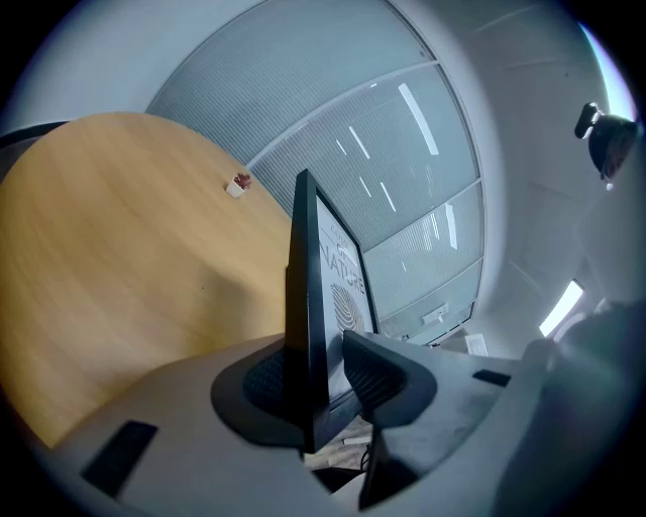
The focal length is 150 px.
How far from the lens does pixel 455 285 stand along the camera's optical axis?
1.720 meters

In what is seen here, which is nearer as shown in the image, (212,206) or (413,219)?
(212,206)

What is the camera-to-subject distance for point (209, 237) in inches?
10.95

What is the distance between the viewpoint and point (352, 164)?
0.948 metres

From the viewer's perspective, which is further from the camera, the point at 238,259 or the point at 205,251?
the point at 238,259

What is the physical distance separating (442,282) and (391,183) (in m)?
1.484

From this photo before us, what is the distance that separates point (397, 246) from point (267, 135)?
135.4 centimetres

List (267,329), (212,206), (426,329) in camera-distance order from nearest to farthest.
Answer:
1. (267,329)
2. (212,206)
3. (426,329)

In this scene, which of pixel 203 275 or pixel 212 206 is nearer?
pixel 203 275

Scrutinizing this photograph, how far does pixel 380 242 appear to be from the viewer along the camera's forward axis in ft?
4.227

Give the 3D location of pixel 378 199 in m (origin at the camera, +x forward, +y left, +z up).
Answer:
(1.086, -0.428, 0.453)

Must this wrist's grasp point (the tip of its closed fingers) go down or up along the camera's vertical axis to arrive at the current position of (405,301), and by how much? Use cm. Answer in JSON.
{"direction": "down", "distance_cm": 48.9}

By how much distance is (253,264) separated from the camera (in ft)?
1.204

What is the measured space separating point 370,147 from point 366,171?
6.51 inches

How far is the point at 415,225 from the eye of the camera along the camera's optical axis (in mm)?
1218

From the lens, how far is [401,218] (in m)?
1.177

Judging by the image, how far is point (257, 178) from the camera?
95.6 cm

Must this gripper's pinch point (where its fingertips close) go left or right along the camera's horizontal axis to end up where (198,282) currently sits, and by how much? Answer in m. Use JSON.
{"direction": "left", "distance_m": 0.211}

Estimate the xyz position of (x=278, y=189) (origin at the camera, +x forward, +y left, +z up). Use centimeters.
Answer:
(101.2, 31.2, 49.4)

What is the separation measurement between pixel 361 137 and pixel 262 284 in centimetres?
108.9

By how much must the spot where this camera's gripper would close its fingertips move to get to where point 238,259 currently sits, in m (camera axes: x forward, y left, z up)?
(0.219, 0.201, 0.052)

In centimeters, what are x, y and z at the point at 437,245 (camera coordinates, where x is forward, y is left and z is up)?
(135.1, -118.8, 13.1)

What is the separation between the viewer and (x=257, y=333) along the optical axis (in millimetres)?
260

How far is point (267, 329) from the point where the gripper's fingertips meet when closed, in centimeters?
23.2

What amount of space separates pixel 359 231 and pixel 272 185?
763mm

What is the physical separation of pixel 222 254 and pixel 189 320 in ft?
0.516

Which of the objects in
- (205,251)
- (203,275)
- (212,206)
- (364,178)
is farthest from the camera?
(364,178)
